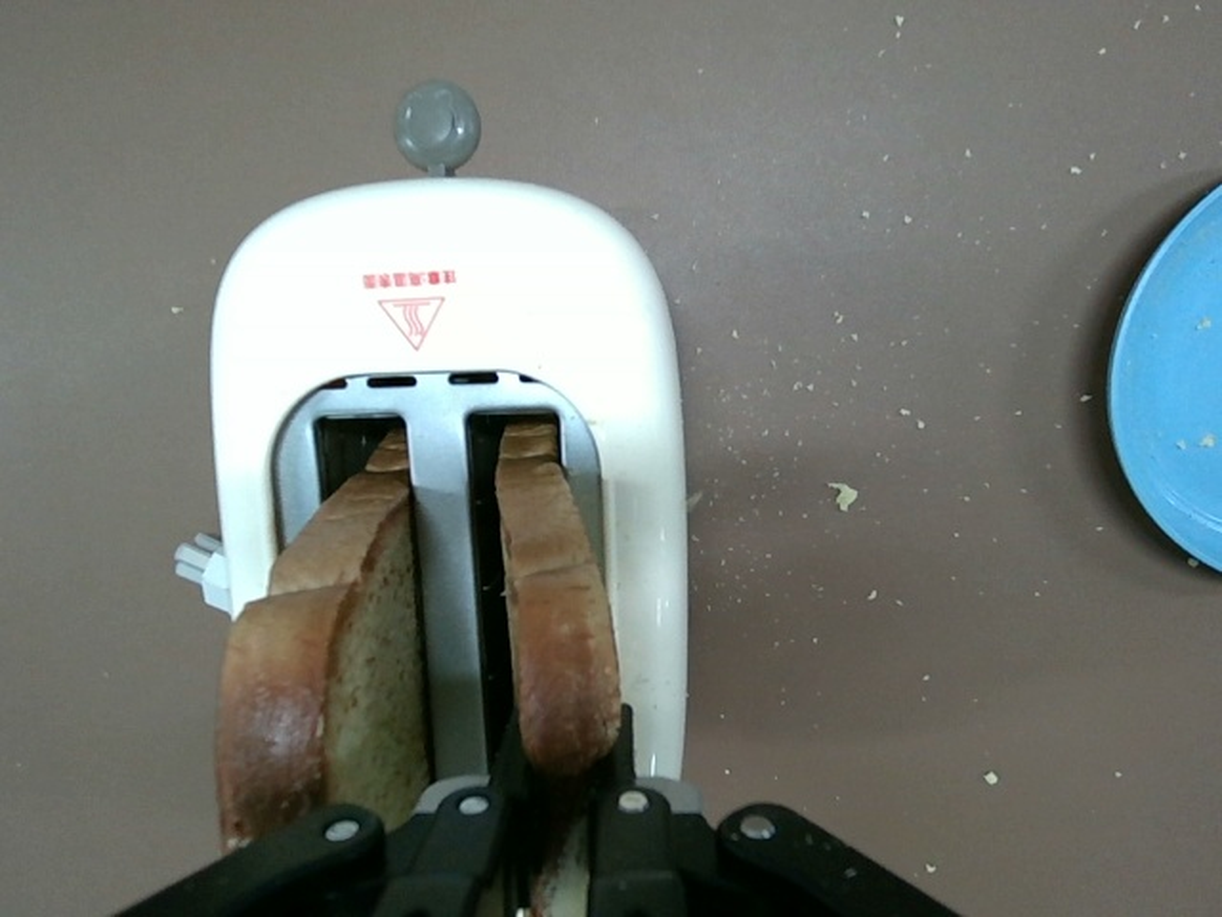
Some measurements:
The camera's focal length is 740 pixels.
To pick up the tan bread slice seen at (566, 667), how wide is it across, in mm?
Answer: ~18 mm
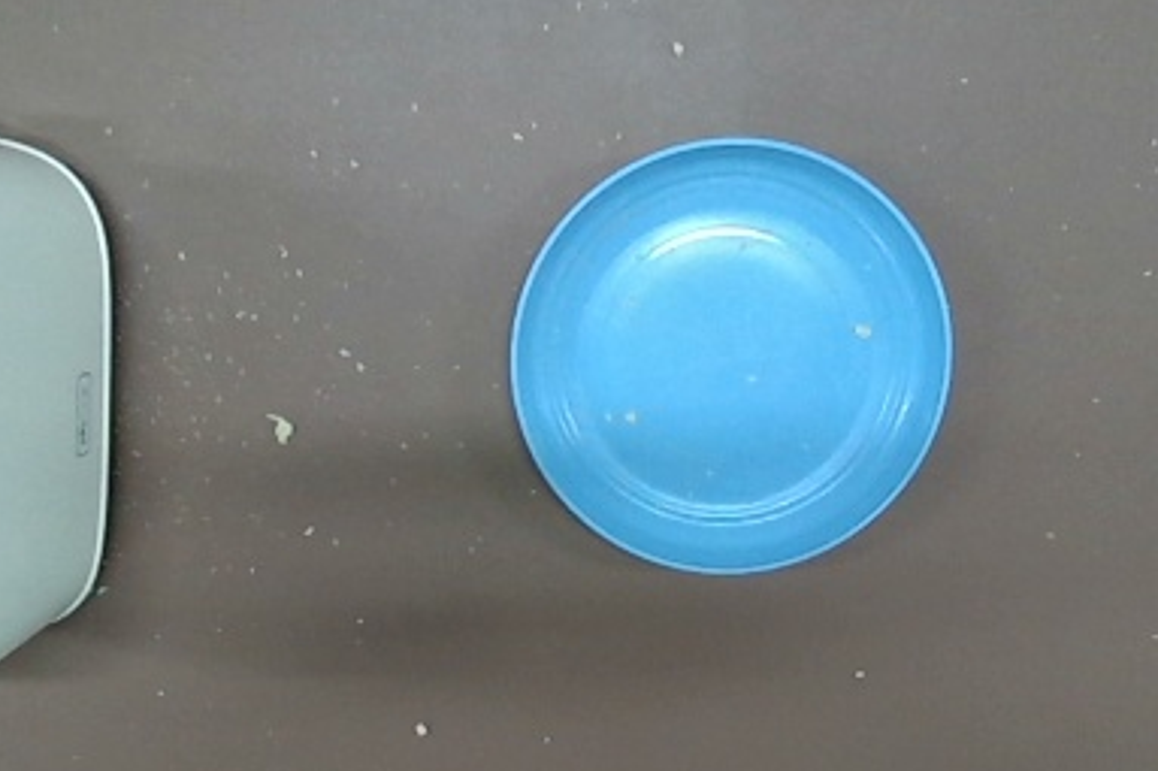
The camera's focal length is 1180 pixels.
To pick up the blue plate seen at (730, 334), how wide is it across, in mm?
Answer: ~198 mm
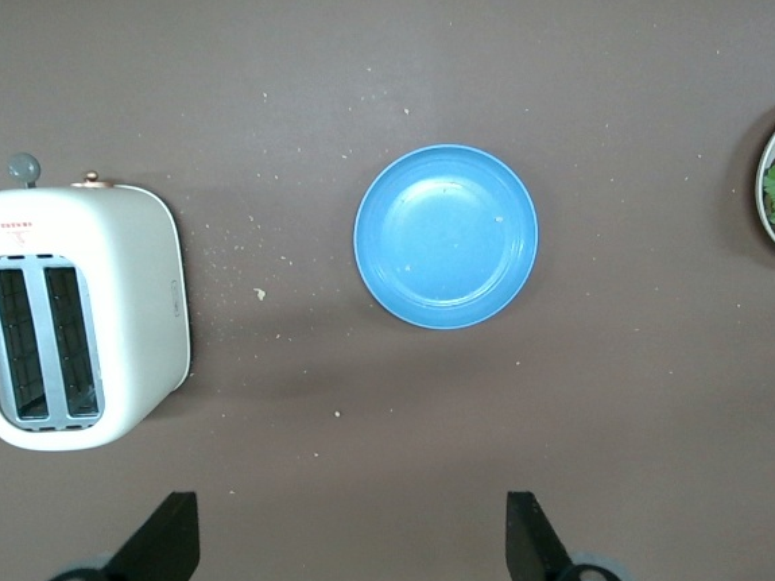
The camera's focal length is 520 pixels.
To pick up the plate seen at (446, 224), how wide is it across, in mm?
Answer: ~196 mm
